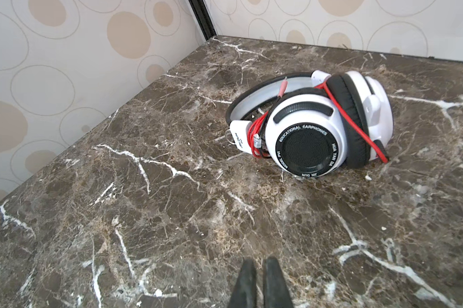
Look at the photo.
the white headphones seen at (x=325, y=125) broader than 0.3 m
(1) Yes
(2) No
(2) No
please estimate depth for the earcup seen at (x=341, y=85)
(1) 0.099 m
(2) 0.152 m
(3) 0.233 m
(4) 0.065 m
(3) 0.233 m
